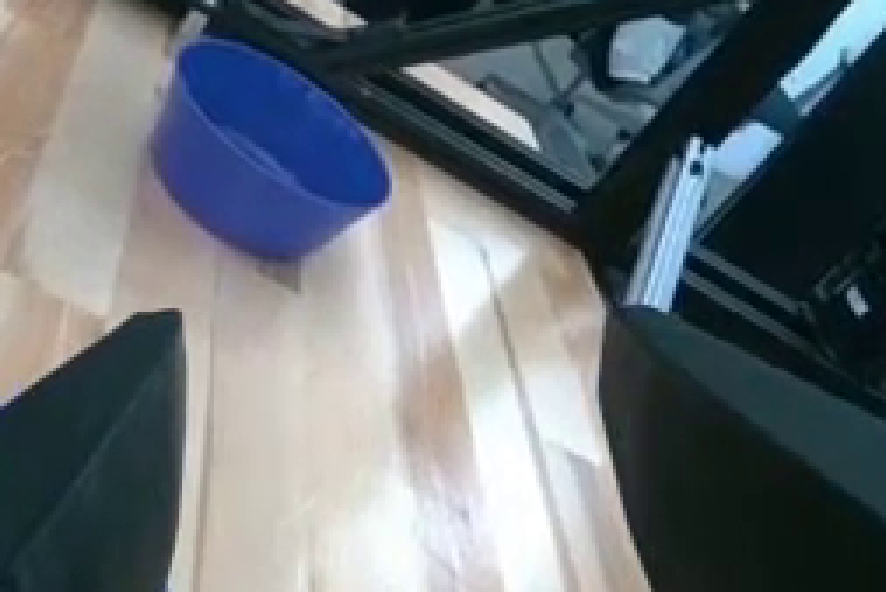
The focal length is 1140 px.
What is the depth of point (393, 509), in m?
0.443
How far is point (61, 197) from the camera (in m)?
0.479
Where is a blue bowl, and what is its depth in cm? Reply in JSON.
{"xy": [306, 145], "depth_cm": 60.6}
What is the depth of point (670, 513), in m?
0.092
